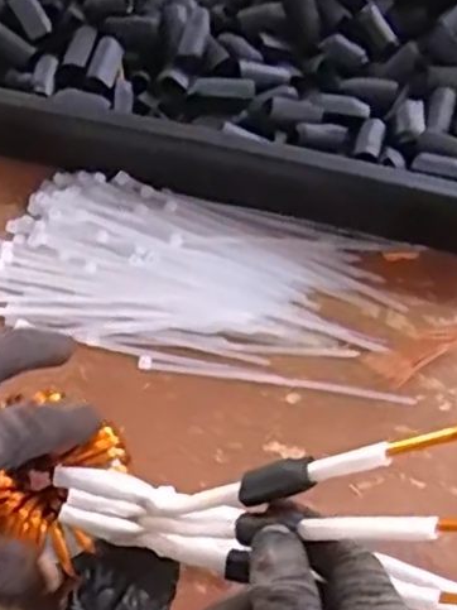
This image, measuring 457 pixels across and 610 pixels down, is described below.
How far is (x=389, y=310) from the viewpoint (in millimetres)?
479

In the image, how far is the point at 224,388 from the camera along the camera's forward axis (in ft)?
1.468

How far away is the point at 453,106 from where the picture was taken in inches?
19.77

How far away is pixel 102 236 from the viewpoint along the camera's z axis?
0.473 m

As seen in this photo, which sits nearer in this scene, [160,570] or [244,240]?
[160,570]

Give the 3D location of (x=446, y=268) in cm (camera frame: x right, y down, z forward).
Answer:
(12.2, -1.8, 49.6)

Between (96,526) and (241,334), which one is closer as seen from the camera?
(96,526)

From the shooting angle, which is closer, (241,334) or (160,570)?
(160,570)

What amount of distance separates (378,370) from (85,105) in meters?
0.214

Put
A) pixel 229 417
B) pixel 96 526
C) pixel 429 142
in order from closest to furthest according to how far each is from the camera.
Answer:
pixel 96 526, pixel 229 417, pixel 429 142

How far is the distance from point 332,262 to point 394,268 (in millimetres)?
35

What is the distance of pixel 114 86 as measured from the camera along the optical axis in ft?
1.562

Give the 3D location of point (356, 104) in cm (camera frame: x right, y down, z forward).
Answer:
(7.0, -11.0, 49.9)

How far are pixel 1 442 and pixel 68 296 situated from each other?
162mm

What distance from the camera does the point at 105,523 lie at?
0.355m

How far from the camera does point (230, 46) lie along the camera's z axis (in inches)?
19.96

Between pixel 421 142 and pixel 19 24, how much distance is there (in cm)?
23.8

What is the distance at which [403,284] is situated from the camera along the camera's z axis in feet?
1.603

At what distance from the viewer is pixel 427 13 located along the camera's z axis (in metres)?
0.535

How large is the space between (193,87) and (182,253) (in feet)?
0.304

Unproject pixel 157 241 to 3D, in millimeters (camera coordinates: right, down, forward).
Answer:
(-41, -34, 473)

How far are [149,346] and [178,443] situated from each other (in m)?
0.058

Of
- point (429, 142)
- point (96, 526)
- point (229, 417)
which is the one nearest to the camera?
point (96, 526)
